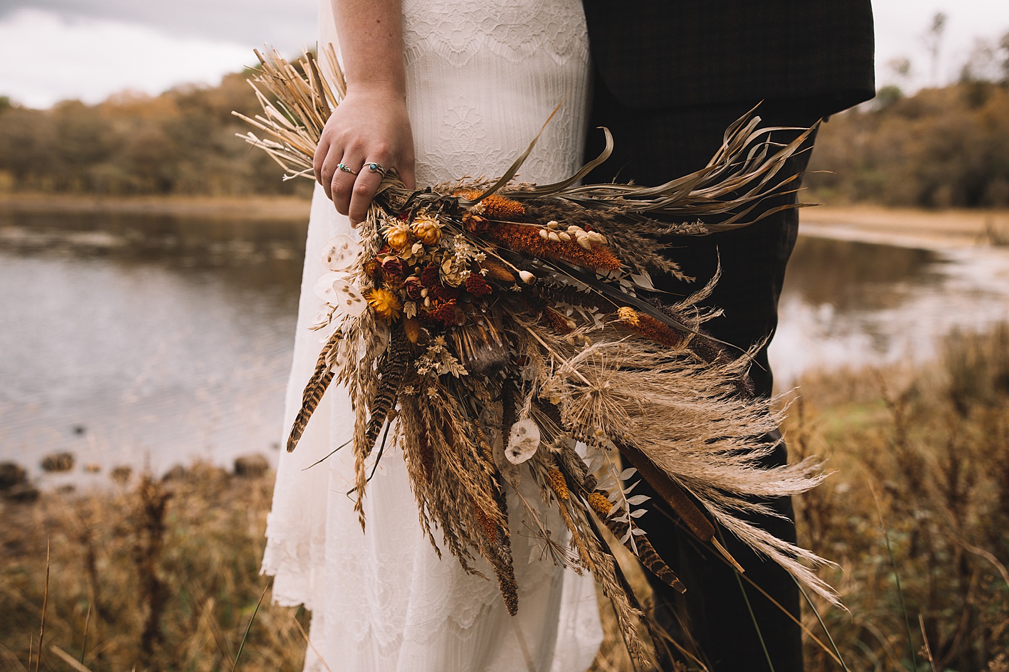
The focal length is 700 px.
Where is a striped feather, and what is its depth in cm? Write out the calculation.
Position in the image: (387, 385)
Endpoints: (367, 454), (402, 326)
Apparent size = sqrt((402 - 367)**2 + (454 - 326)**2) = 133 px
Actual size ~ 13.5 cm
Distance = focal length * actual size / apparent size = 700 * 13.5 / 133 = 71.1 cm
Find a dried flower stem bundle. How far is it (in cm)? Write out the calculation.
Position in the image: (541, 356)
Endpoints: (248, 119), (834, 598)
Apparent size = sqrt((834 - 248)**2 + (598 - 119)**2) = 757 px
Actual size ~ 78.4 cm
Distance = focal length * actual size / apparent size = 700 * 78.4 / 757 = 72.5 cm
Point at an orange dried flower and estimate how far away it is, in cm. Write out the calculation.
Position in the image: (552, 247)
Endpoints: (487, 229), (621, 264)
Apparent size = sqrt((621 - 487)**2 + (264 - 229)**2) = 138 px
Actual size ~ 14.0 cm
Distance = focal length * actual size / apparent size = 700 * 14.0 / 138 = 71.0 cm
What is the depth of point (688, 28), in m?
0.846
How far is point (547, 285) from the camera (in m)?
0.747
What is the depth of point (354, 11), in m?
0.797
